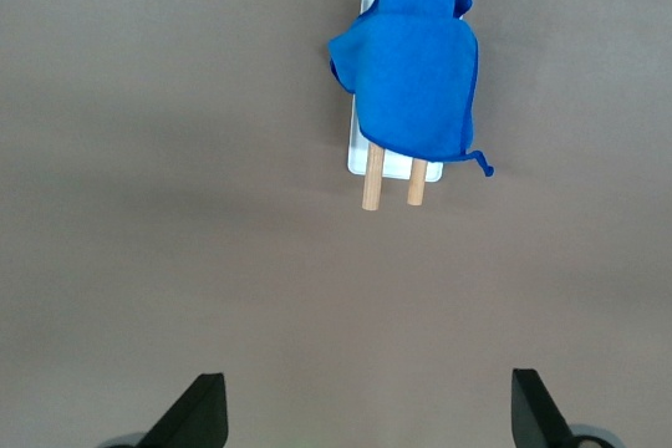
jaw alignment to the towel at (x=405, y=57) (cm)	1.2 right, then 15.2 up
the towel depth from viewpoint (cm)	37.9
